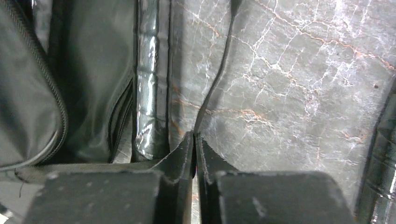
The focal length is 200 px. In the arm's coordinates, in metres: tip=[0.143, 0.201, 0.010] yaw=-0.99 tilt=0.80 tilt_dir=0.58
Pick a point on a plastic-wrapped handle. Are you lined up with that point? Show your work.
Plastic-wrapped handle: at (150, 93)
Where the gripper would land, going straight down: (194, 133)
Error right in the picture ~ -0.028 m
Error up in the picture ~ 0.030 m
Picture right, in the arm's axes = (cos(yaw), sin(yaw)) = (cos(-0.99), sin(-0.99)) = (0.549, -0.836)
Picture up, in the arm's axes = (-sin(yaw), cos(yaw)) = (0.836, 0.549)
Move = error right * picture right + error up * picture up = -0.028 * (0.549, -0.836) + 0.030 * (0.836, 0.549) = (0.010, 0.040) m
Goal = tip + move = (0.143, 0.201) + (0.010, 0.040) = (0.153, 0.241) m
Distance to move = sqrt(0.010**2 + 0.040**2) = 0.041 m
Lined up (within 0.02 m)? 0.041 >= 0.02, so no
